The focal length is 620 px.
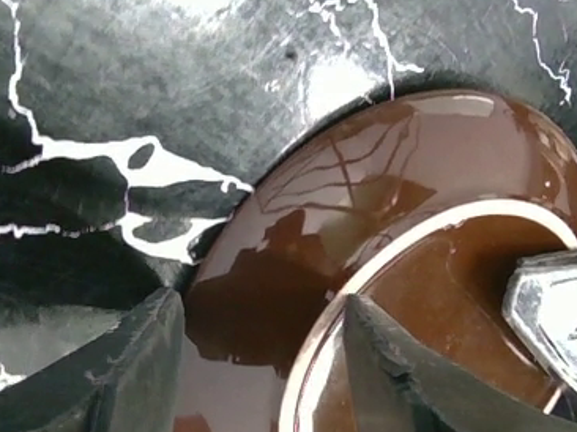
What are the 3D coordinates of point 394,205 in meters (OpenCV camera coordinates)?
(0.025, -0.002, 0.147)

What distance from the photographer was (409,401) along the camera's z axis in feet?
0.284

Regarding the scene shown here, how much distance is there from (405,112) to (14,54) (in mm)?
91

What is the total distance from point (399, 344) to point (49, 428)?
2.47 inches

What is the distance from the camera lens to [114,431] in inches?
3.22

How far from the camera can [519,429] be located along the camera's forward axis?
0.069 metres

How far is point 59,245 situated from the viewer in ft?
0.415

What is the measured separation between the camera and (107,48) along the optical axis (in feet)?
0.370

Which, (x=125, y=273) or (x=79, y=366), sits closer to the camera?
(x=79, y=366)

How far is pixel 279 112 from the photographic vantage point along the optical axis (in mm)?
143

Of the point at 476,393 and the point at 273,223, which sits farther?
the point at 273,223

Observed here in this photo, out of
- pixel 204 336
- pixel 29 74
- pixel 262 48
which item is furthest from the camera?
pixel 204 336

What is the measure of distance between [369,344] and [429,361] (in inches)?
0.78

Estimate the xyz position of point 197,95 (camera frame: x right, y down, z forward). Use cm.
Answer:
(-1.9, -2.5, 12.9)

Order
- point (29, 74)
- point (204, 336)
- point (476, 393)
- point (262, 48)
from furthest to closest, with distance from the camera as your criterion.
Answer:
1. point (204, 336)
2. point (262, 48)
3. point (29, 74)
4. point (476, 393)

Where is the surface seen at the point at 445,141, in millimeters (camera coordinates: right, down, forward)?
(39, -19, 155)

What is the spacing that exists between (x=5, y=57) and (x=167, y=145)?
37 millimetres

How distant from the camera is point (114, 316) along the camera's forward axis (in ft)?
0.472

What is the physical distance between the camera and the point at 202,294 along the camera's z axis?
0.150m

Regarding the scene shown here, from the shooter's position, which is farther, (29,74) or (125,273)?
(125,273)

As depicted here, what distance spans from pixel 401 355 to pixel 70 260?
0.236 ft

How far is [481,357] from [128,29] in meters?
0.140

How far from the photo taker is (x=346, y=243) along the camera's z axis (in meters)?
0.144
